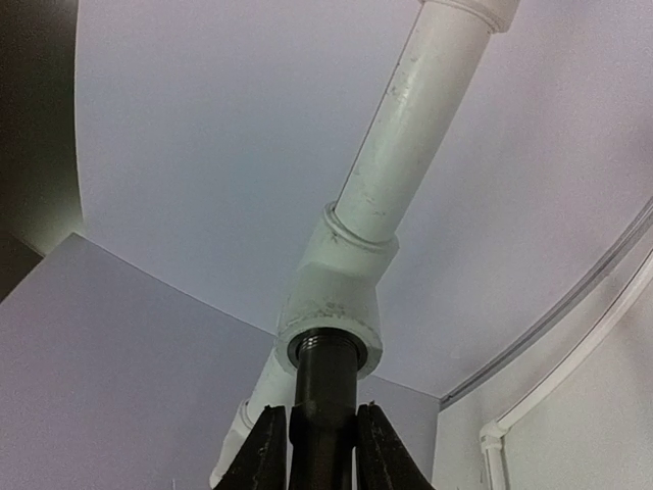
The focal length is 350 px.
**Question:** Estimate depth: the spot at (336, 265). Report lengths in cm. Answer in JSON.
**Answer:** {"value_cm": 13.1}

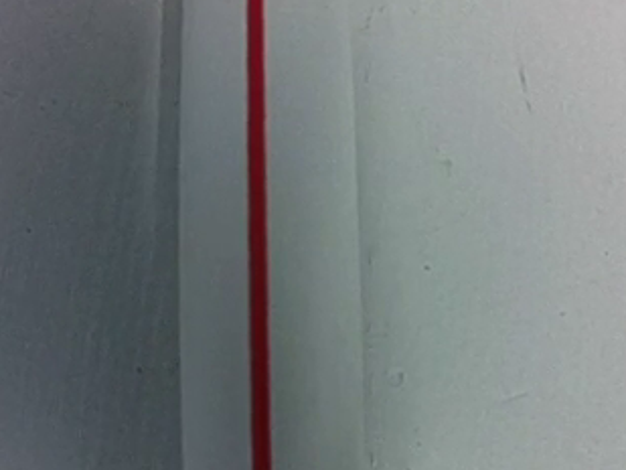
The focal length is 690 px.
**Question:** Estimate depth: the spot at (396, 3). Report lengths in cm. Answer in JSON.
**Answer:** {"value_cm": 12.6}

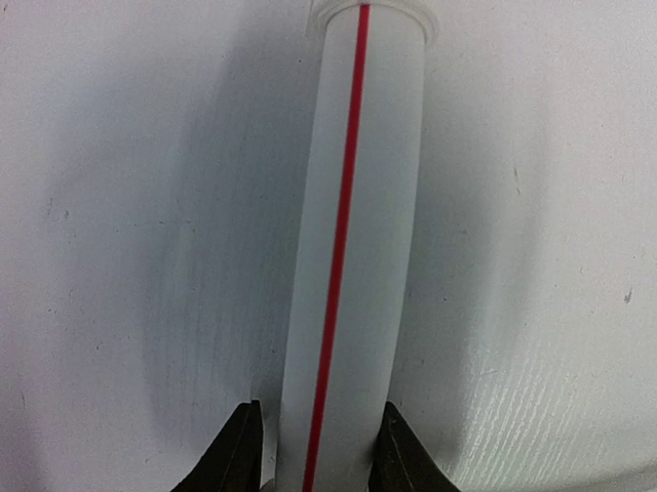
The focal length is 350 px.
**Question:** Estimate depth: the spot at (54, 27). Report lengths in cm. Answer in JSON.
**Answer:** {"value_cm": 10.0}

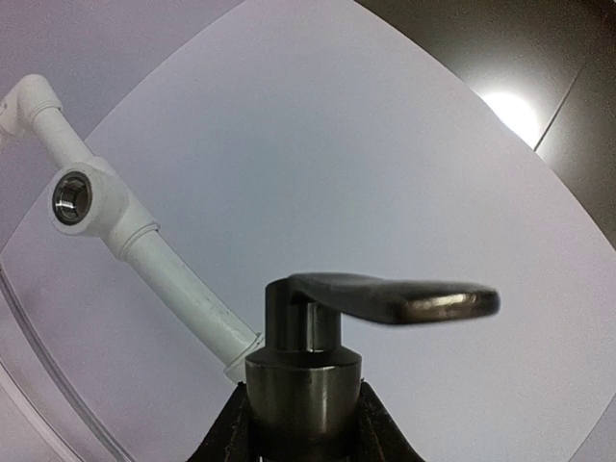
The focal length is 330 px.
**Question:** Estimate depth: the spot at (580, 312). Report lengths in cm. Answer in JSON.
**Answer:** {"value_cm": 46.1}

